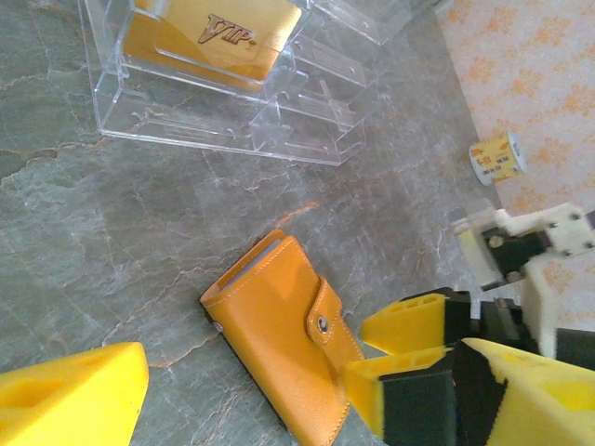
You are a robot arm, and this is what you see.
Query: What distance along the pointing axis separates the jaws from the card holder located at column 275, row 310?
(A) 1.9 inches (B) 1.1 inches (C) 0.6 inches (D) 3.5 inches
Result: (D) 3.5 inches
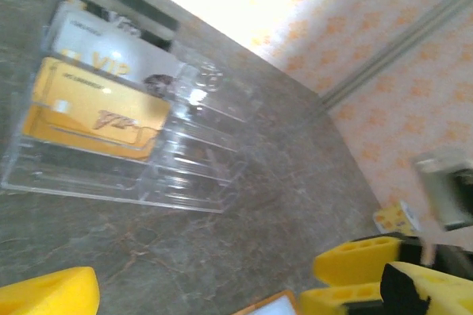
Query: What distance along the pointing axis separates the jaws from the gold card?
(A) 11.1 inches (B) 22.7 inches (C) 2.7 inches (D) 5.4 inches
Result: (D) 5.4 inches
